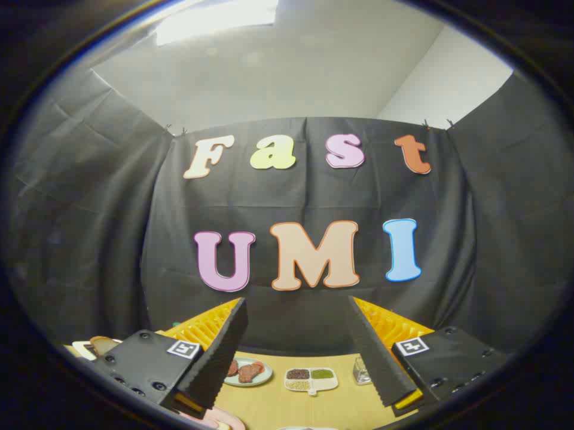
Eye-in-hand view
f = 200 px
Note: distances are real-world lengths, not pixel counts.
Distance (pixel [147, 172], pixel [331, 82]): 2.365 m
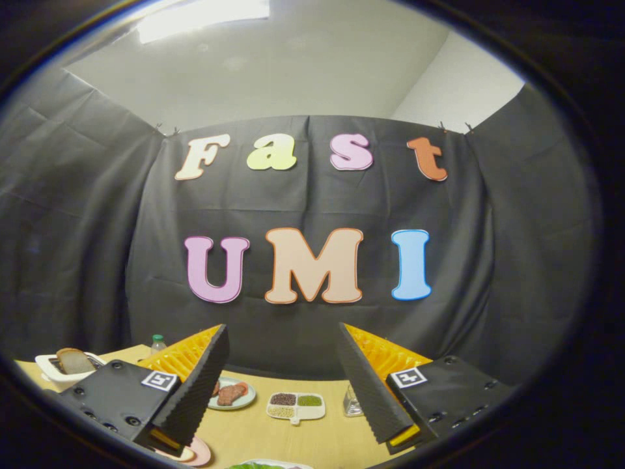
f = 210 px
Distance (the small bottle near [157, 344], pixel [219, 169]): 0.911 m
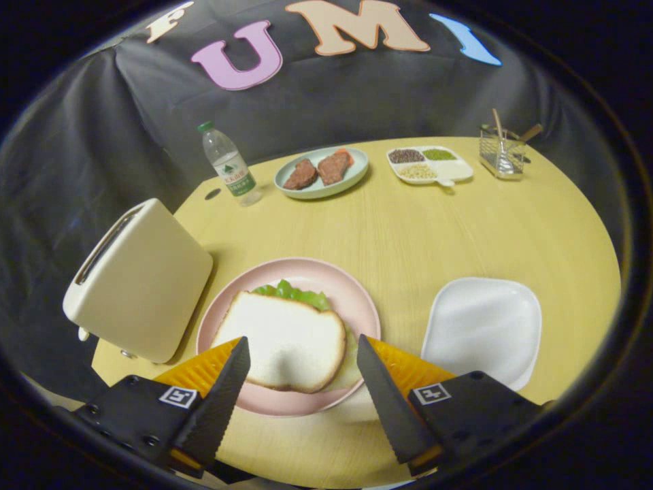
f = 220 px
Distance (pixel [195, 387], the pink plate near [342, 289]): 0.199 m
